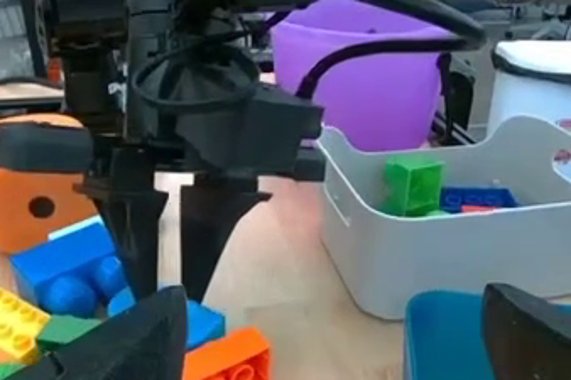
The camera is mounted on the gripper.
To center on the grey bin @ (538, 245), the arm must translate right.
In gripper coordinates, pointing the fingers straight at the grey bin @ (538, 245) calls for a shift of 14.5 centimetres right and 7.9 centimetres down.
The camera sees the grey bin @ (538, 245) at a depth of 32.8 centimetres.
